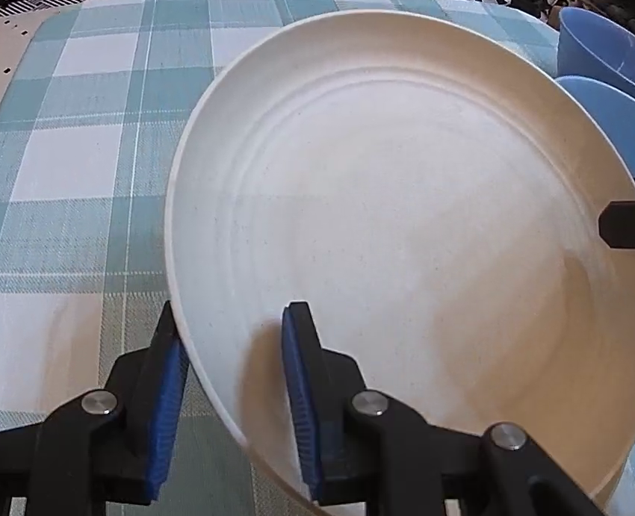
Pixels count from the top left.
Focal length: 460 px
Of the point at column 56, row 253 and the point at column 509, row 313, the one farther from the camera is the point at column 56, row 253.
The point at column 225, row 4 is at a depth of 0.55 m.
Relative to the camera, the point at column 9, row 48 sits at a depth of 1.34 m.
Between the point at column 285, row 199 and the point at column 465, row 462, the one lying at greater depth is the point at column 285, row 199.
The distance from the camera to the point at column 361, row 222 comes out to 0.17 m.
